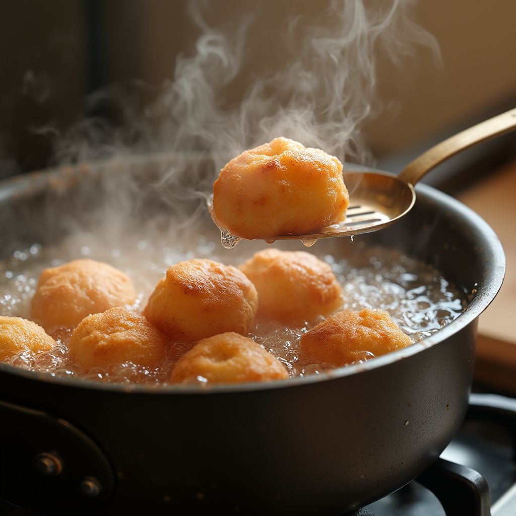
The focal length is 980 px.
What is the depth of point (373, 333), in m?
0.370
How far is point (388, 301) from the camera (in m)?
0.455
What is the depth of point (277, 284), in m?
0.422
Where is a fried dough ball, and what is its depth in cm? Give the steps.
Pixel: (279, 191)
Opposite edges: (213, 199), (343, 183)
Apparent size = sqrt((343 - 213)^2 + (199 - 183)^2) = 131 px
Actual size ≈ 5.2 cm
Depth = focal length * actual size / apparent size = 980 * 5.2 / 131 = 38.9 cm
